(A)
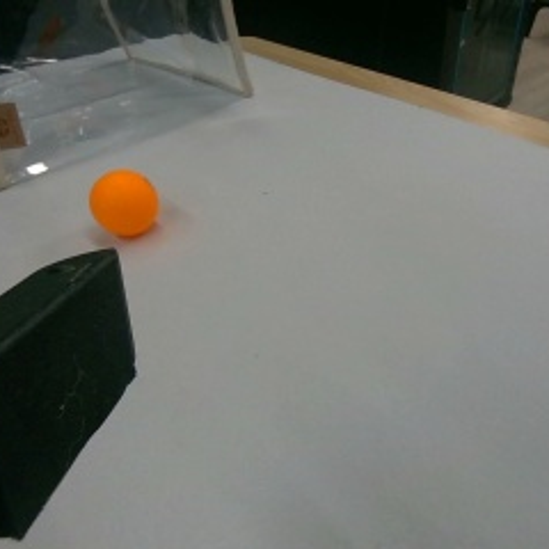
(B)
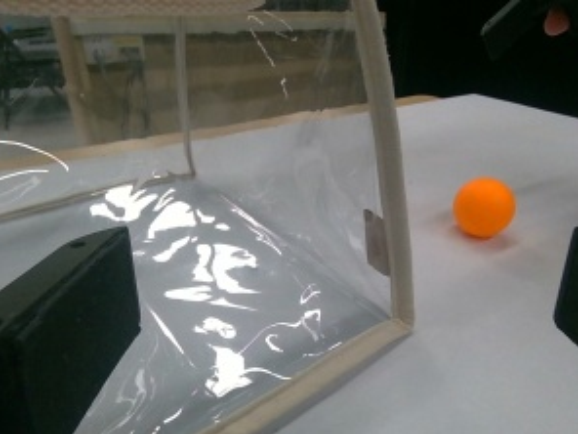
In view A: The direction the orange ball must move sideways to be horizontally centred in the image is right.
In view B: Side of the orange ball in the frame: right.
